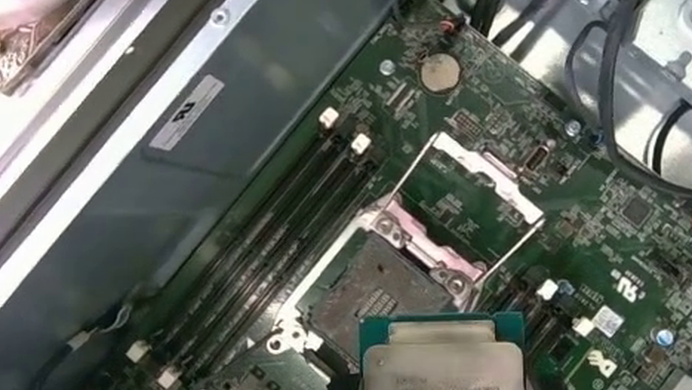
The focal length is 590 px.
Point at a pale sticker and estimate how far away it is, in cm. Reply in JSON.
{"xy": [185, 113], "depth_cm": 19.5}
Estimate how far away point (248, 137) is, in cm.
26.2
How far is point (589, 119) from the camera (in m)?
0.308
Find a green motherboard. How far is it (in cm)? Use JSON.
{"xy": [652, 255], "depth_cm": 29.8}
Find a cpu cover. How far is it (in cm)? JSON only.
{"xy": [482, 197], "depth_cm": 30.2}
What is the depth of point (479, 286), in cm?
29.4
